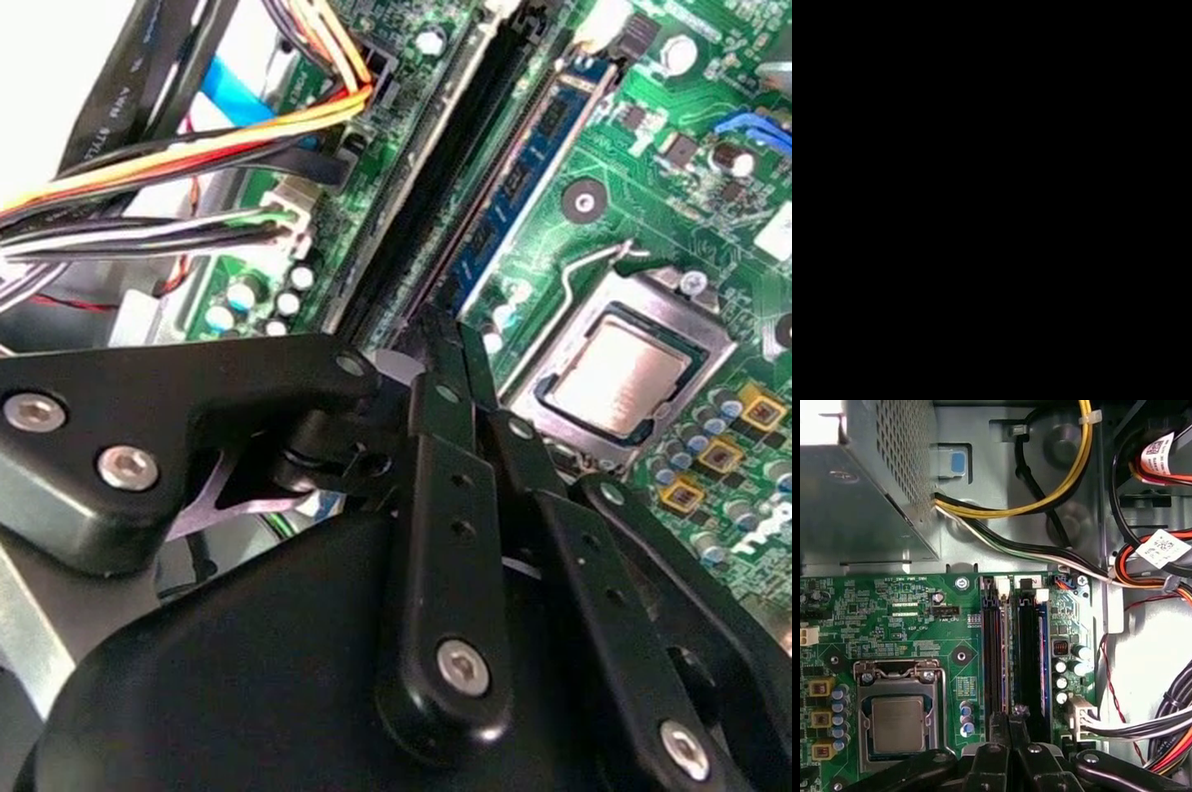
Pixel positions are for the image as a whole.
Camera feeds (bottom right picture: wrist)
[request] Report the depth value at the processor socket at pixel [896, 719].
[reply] 186mm
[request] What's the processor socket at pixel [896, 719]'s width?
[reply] 31mm
